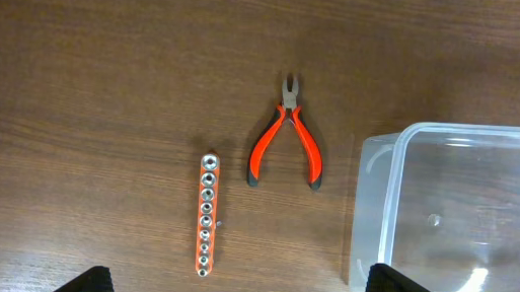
**Question:** Does the right half of the photo contain less or more of the container near (460, 189) than the left half?
**Answer:** more

**Question:** Suppose you stand behind the camera facing the same way. Which shoulder, left or right, is the container near (460, 189) farther from?
**Answer:** left

